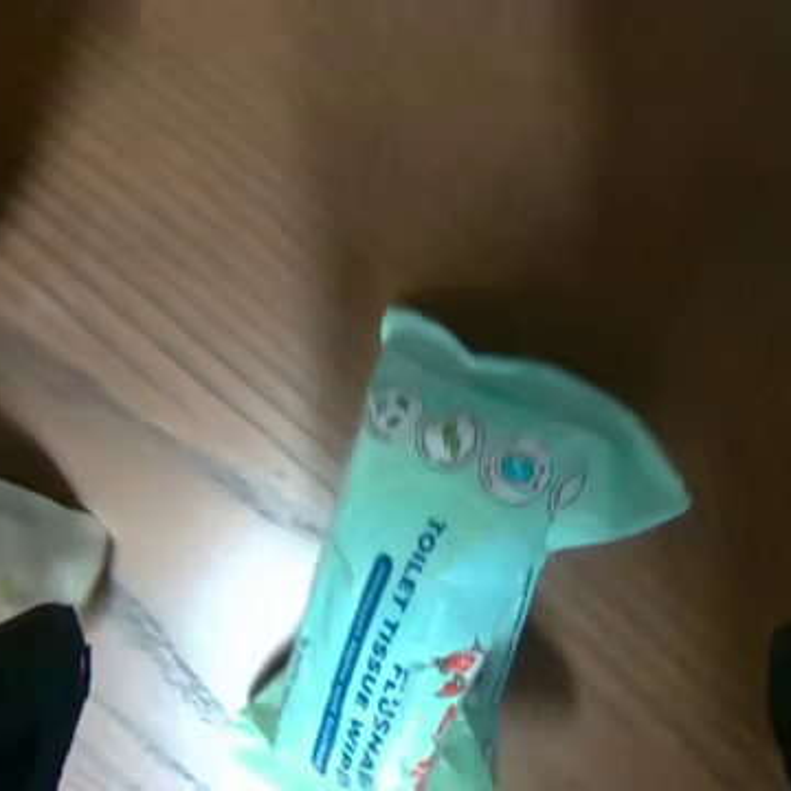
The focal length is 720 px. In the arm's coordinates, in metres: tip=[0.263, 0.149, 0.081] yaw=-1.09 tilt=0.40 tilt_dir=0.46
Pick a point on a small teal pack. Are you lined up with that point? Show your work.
Small teal pack: at (513, 471)
Going straight down, the gripper lands at: (418, 554)
Error right in the picture ~ 0.019 m
Error up in the picture ~ 0.016 m
Picture right, in the arm's axes = (cos(yaw), sin(yaw)) = (cos(-1.09), sin(-1.09)) = (0.462, -0.887)
Picture up, in the arm's axes = (-sin(yaw), cos(yaw)) = (0.887, 0.462)
Move = error right * picture right + error up * picture up = 0.019 * (0.462, -0.887) + 0.016 * (0.887, 0.462) = (0.023, -0.009) m
New position = tip + move = (0.263, 0.149) + (0.023, -0.009) = (0.286, 0.140) m
Distance to move = sqrt(0.023**2 + (-0.009)**2) = 0.025 m
Lined up (within 0.02 m)? 0.025 >= 0.02, so no
